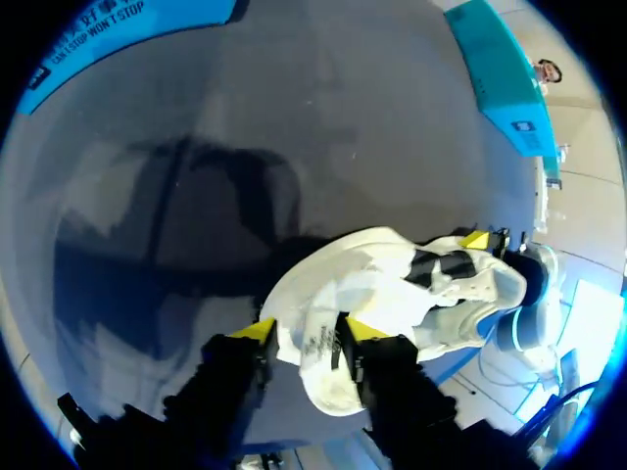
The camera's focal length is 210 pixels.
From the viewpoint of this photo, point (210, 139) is 5 in away.
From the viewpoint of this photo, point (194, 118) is 5 in away.
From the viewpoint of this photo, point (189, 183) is 5 in away.
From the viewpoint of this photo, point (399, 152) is 7 in away.
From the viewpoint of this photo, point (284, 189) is 6 in away.
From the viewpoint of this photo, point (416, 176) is 8 in away.
